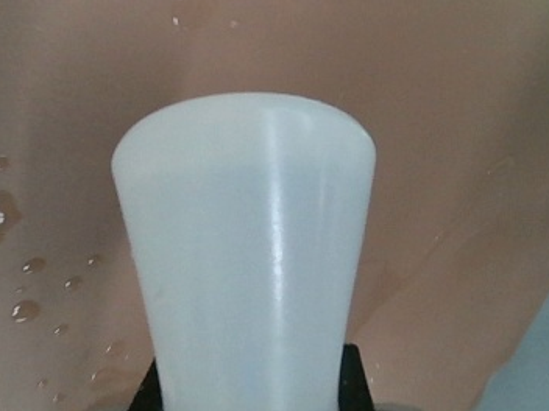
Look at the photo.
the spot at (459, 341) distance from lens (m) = 0.771
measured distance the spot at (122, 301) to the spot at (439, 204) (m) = 0.289
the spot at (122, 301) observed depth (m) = 0.377
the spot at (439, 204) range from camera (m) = 0.531
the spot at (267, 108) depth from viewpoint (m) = 0.142
